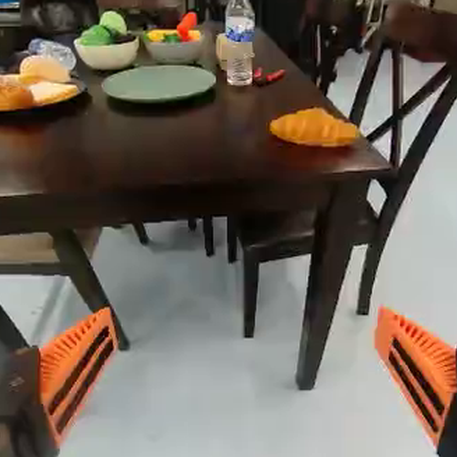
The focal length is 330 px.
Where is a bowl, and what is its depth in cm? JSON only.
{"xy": [110, 56], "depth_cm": 82.8}
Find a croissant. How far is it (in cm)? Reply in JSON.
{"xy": [314, 126], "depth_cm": 51.4}
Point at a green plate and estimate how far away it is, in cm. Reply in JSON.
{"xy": [153, 84], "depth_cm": 76.7}
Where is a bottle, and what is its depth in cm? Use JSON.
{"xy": [240, 14], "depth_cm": 68.2}
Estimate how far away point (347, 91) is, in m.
2.85
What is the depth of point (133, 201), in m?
0.47
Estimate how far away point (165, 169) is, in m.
0.48
